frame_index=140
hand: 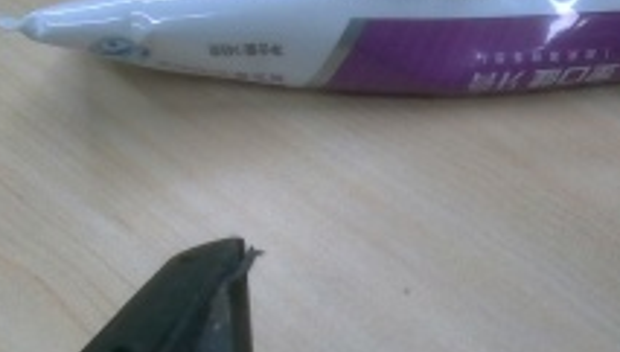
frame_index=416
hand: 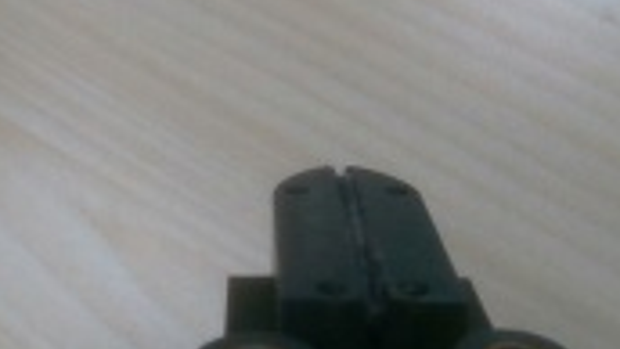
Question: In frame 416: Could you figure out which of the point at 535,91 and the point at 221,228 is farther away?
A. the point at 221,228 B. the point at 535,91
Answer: B. the point at 535,91

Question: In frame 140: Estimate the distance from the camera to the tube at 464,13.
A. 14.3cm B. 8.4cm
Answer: A. 14.3cm

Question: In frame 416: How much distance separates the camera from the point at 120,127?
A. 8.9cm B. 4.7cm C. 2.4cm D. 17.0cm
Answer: D. 17.0cm

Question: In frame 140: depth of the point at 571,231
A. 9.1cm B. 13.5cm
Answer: B. 13.5cm

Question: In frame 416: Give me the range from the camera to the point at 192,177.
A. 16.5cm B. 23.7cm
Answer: A. 16.5cm

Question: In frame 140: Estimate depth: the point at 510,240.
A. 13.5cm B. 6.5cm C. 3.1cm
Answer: A. 13.5cm

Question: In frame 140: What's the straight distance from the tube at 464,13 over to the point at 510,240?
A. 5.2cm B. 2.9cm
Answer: A. 5.2cm

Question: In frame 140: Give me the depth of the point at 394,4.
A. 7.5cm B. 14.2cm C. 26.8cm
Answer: B. 14.2cm

